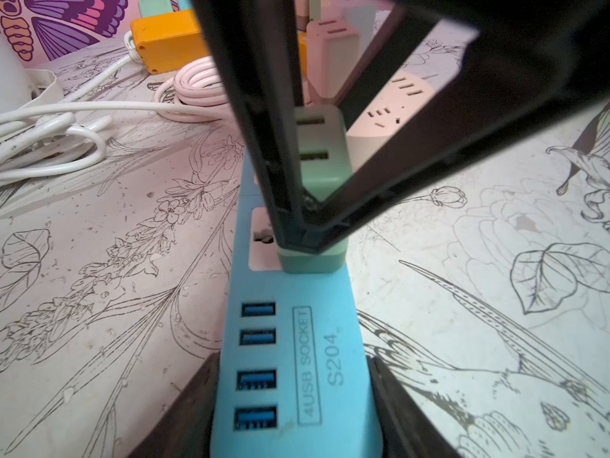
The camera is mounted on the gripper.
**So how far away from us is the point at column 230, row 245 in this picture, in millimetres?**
152

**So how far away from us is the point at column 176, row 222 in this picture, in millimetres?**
165

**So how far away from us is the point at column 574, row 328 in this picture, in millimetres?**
118

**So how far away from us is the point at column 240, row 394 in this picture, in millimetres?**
73

